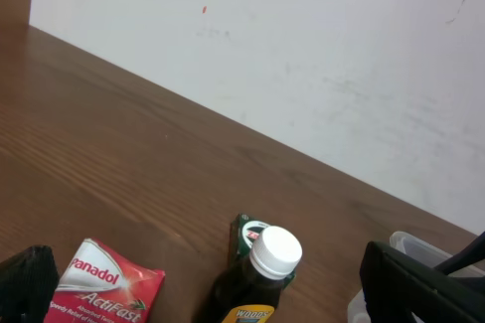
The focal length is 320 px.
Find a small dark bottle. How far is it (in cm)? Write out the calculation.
Location: (242, 302)
Opposite edges: (226, 269), (279, 300)
Size in the image = √((279 - 226)² + (300 - 269)²) = 61 px
Physical size ≈ 4.0 cm
Distance from the camera = focal length × physical size / size in the image = 320 × 4.0 / 61 = 21.0 cm
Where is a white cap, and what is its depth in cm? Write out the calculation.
Location: (276, 250)
Opposite edges: (261, 273), (290, 232)
Size in the image = √((290 - 261)² + (273 - 232)²) = 50 px
Physical size ≈ 3.3 cm
Distance from the camera = focal length × physical size / size in the image = 320 × 3.3 / 50 = 21.1 cm
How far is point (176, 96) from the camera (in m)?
0.63
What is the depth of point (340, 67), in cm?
53.3
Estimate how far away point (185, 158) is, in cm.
46.2
